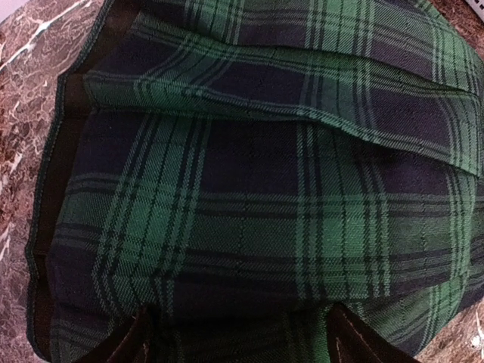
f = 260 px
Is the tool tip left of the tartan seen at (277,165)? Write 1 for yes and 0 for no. 1
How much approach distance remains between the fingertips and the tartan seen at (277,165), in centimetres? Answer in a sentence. Looking down the gripper's axis, the fingertips are behind the tartan seen at (277,165) by 4.7 cm.
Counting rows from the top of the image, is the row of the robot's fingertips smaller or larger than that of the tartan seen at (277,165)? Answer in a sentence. The row number is larger for the robot's fingertips.
